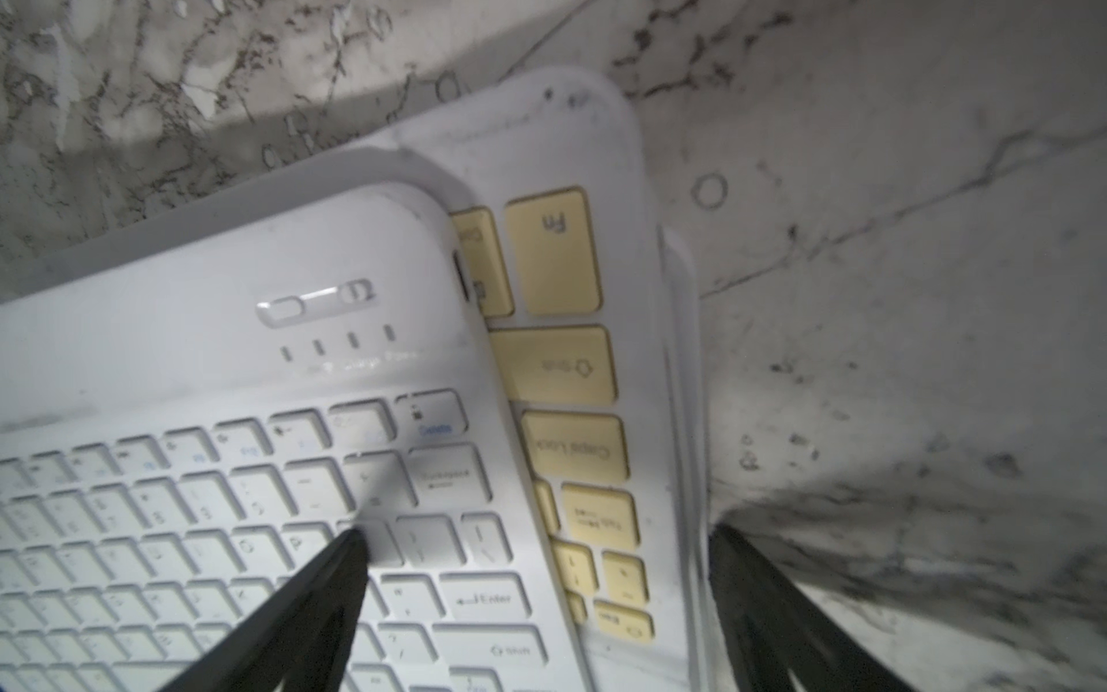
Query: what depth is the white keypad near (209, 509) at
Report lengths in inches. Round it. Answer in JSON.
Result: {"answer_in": 4}
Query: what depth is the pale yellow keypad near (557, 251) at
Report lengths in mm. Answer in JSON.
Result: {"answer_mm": 66}
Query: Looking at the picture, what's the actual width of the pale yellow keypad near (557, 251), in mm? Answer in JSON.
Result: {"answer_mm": 14}
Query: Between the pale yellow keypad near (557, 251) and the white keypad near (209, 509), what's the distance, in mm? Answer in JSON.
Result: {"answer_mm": 115}
